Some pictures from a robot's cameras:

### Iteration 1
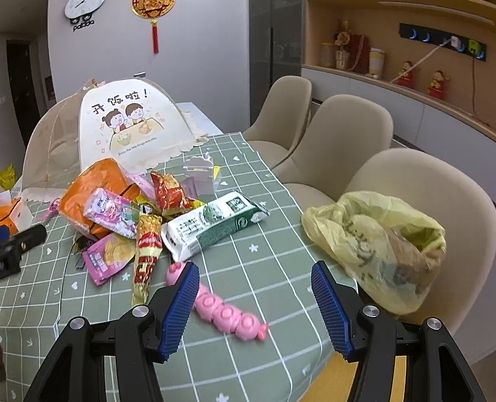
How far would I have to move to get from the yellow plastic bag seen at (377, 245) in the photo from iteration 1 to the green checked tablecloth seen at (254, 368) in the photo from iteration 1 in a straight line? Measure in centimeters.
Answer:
A string stretched from the yellow plastic bag seen at (377, 245) in the photo from iteration 1 to the green checked tablecloth seen at (254, 368) in the photo from iteration 1 would measure 21.5 centimeters.

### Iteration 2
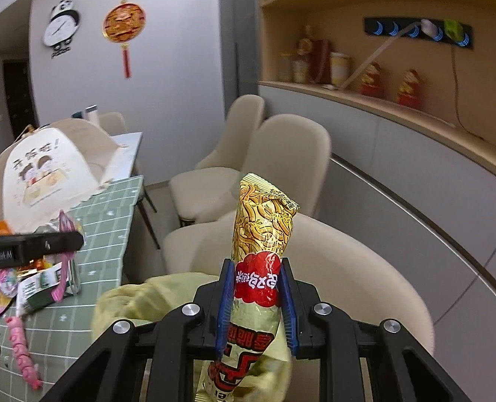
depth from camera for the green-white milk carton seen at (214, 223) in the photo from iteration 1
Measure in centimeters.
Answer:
The distance from the camera to the green-white milk carton seen at (214, 223) in the photo from iteration 1 comes out to 34.5 centimeters.
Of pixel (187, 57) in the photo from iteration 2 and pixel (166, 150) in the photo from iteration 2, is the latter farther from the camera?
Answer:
Yes
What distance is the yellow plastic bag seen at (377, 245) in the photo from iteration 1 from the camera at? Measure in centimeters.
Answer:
The range from the camera to the yellow plastic bag seen at (377, 245) in the photo from iteration 1 is 26.6 centimeters.
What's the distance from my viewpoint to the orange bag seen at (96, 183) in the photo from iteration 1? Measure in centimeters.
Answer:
Seen from the camera, the orange bag seen at (96, 183) in the photo from iteration 1 lies at a depth of 34.0 centimeters.
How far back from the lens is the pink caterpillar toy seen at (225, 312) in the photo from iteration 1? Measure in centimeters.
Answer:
The pink caterpillar toy seen at (225, 312) in the photo from iteration 1 sits 22.8 centimeters from the camera.
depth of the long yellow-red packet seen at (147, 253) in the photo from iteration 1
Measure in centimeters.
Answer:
The range from the camera to the long yellow-red packet seen at (147, 253) in the photo from iteration 1 is 27.2 centimeters.
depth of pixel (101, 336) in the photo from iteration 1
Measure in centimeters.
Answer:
Pixel (101, 336) in the photo from iteration 1 has a depth from the camera of 6.1 centimeters.
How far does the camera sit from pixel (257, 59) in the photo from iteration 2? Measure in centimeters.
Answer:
Pixel (257, 59) in the photo from iteration 2 has a depth from the camera of 111.9 centimeters.
